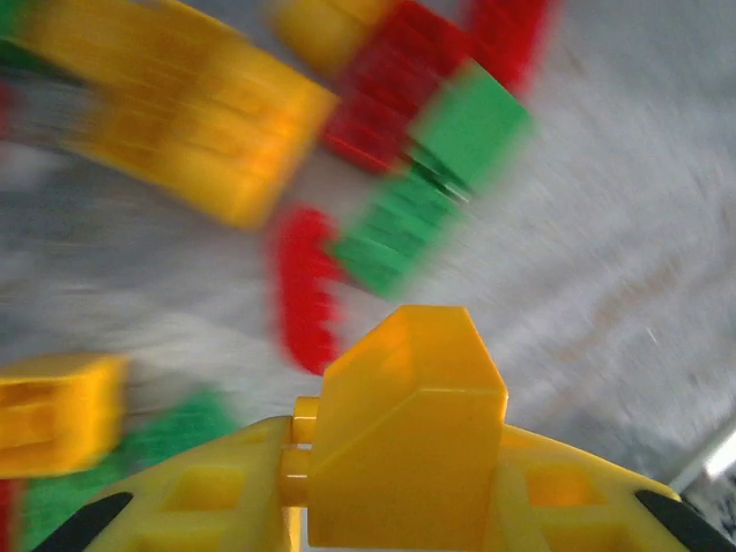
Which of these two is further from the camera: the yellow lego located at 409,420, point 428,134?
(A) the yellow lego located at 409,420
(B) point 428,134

B

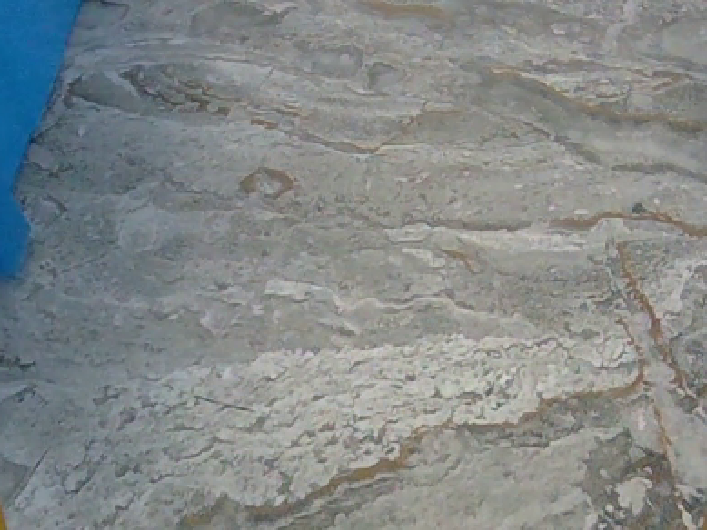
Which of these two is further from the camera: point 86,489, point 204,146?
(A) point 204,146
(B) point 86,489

A

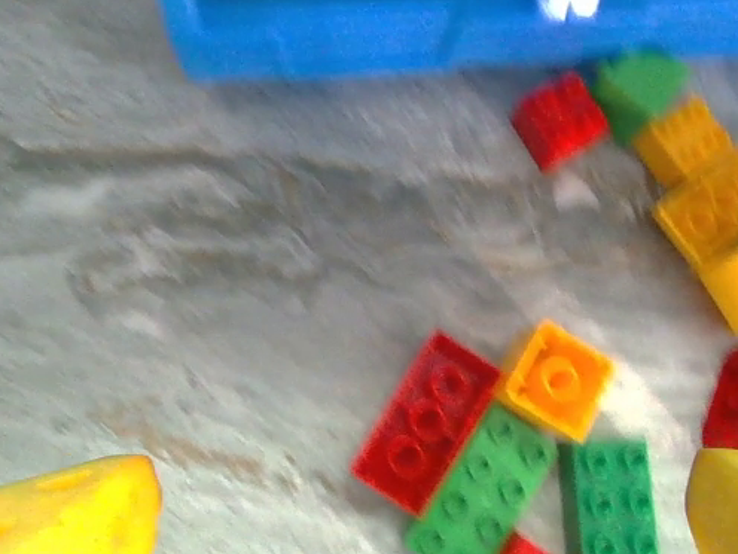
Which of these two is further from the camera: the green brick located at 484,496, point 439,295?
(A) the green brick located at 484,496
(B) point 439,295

B

